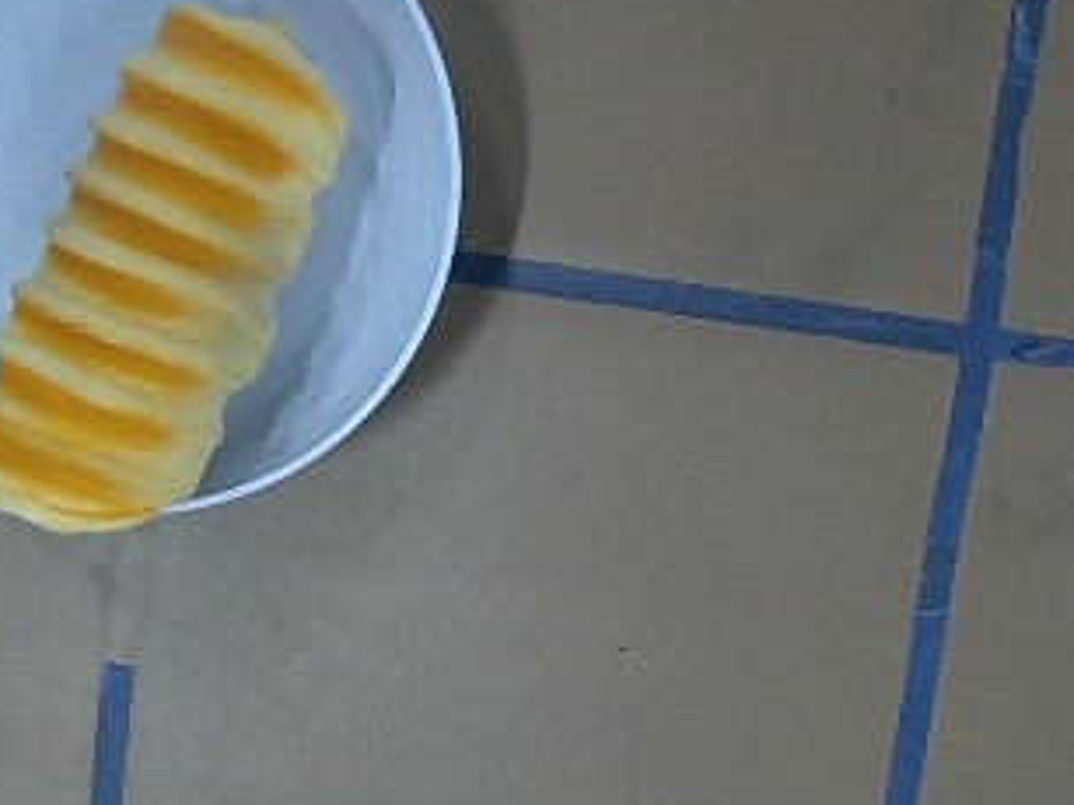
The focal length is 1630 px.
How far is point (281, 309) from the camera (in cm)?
48.7
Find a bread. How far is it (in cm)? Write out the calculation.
Location: (162, 271)
Edge pixels: (45, 528), (282, 24)
Size in the image = sqrt((282 - 45)^2 + (528 - 24)^2) = 557 px
Actual size ≈ 15.2 cm
Distance from the camera = focal length * actual size / size in the image = 1630 * 15.2 / 557 = 44.5 cm
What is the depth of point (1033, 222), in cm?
48.4
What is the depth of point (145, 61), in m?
0.441
